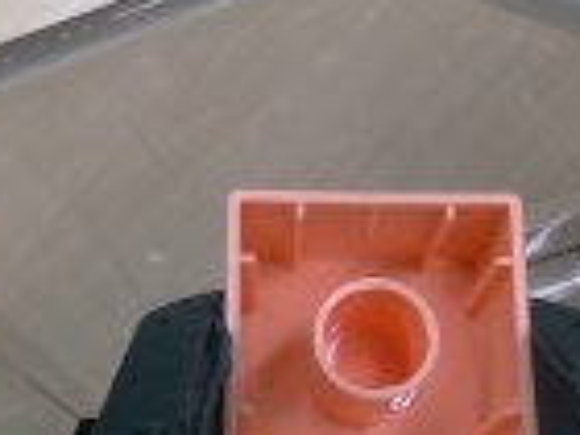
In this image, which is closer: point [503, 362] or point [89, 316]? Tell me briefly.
Going with point [503, 362].
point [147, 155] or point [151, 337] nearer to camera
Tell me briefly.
Looks like point [151, 337].
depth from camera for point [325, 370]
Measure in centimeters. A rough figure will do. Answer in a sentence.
It's roughly 9 cm from the lens.
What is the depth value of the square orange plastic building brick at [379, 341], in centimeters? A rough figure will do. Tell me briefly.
11 cm or so.
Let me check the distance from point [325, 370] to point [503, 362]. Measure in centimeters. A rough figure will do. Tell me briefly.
Roughly 2 cm in a straight line.
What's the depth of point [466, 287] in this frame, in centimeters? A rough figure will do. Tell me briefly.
12 cm.
